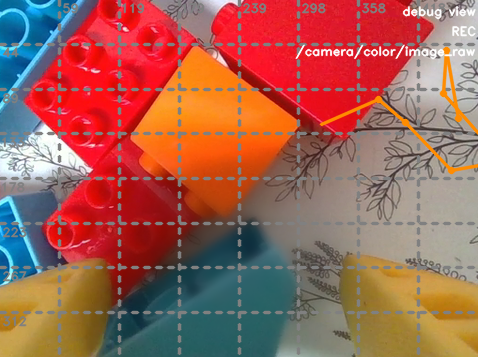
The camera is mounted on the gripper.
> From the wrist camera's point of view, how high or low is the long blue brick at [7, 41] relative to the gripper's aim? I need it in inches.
up by 2.0
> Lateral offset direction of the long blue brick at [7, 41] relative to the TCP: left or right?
left
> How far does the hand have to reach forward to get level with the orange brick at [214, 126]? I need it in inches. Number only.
0.3
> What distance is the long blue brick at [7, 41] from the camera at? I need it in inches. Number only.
4.4
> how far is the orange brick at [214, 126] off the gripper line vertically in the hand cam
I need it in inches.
up by 1.5
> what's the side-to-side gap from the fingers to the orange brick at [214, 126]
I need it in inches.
left by 0.1
